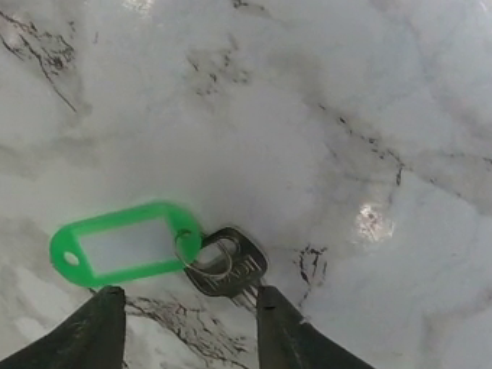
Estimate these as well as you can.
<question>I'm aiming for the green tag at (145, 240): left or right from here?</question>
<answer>Left</answer>
